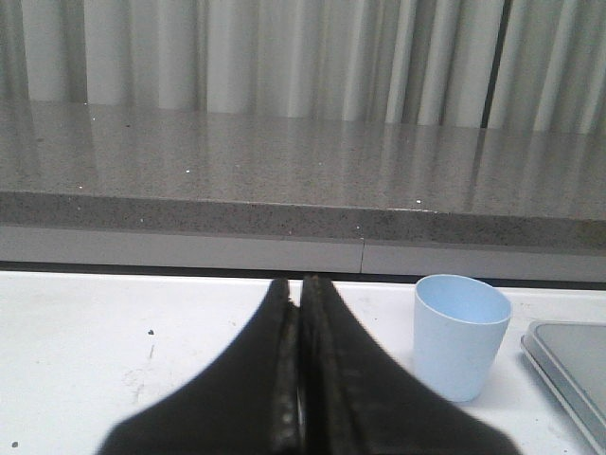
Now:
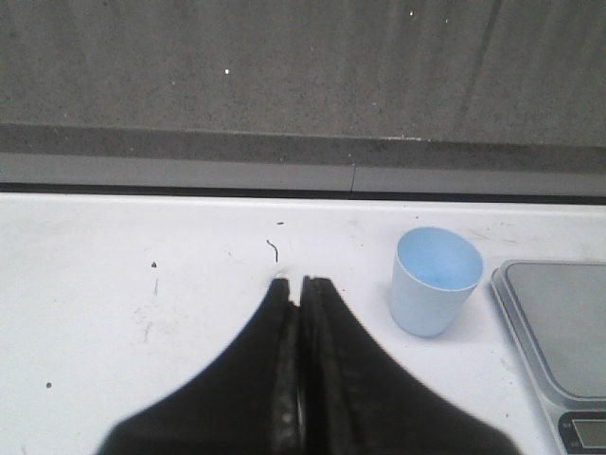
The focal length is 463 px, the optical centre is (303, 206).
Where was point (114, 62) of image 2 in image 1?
[132, 158]
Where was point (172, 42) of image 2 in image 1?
[188, 148]
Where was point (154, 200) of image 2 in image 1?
[157, 278]
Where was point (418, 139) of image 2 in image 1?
[425, 211]
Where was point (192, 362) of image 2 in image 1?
hidden
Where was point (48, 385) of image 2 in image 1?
[14, 444]
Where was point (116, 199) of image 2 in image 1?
[118, 276]
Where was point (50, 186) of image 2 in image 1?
[51, 265]
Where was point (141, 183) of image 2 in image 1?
[145, 261]
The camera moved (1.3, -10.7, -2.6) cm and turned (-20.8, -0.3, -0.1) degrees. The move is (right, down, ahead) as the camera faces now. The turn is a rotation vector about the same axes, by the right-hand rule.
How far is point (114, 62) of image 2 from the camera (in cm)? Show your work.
Match in image 1: (132, 158)
Lens distortion: small
Without the rotation = (132, 158) rotated by (20.8, 0.3, 0.1) degrees = (116, -27)
Disparity in y = -27 - 62 = -89 px
Pixels from centre = -27 - 206 = -233 px
Depth = (focal length * move down - pixels from centre * move ahead) / disparity = (463 * (-10.7) - (-233) * (-2.6)) / (-89) = (-4954.1 - 605.8) / (-89) = -5559.9 / (-89) = 62.5 cm
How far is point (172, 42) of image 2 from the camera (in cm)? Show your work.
Match in image 1: (188, 148)
Lens distortion: small
Without the rotation = (188, 148) rotated by (20.8, 0.3, 0.1) degrees = (177, -40)
Disparity in y = -40 - 42 = -82 px
Pixels from centre = -40 - 206 = -246 px
Depth = (focal length * move down - pixels from centre * move ahead) / disparity = (463 * (-10.7) - (-246) * (-2.6)) / (-82) = (-4954.1 - 639.6) / (-82) = -5593.7 / (-82) = 68.2 cm
